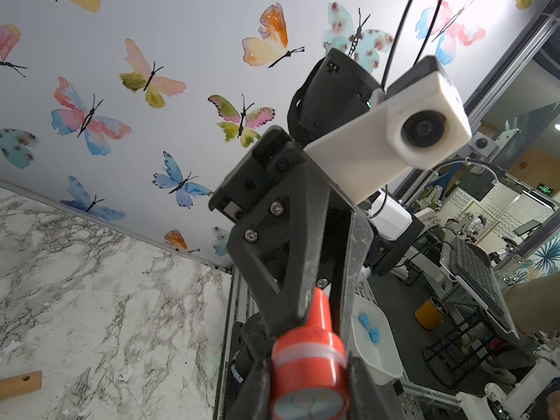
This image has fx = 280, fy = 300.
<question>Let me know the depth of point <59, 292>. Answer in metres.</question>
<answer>Estimated at 0.51 metres.</answer>
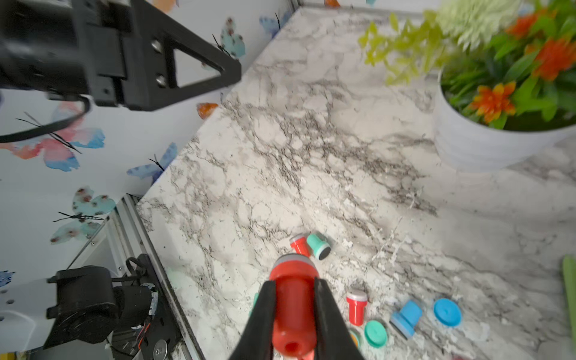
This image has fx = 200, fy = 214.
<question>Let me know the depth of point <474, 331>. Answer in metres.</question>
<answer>Estimated at 0.22 metres.</answer>
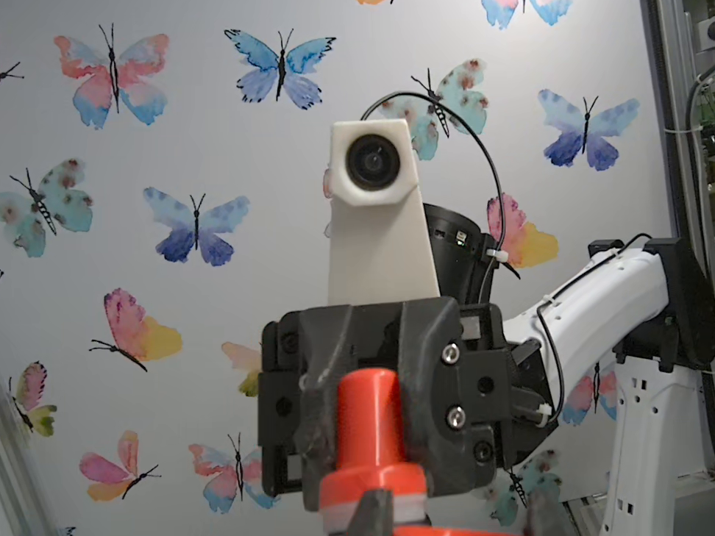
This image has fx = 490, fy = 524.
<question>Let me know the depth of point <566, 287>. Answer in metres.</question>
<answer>Estimated at 0.36 metres.</answer>
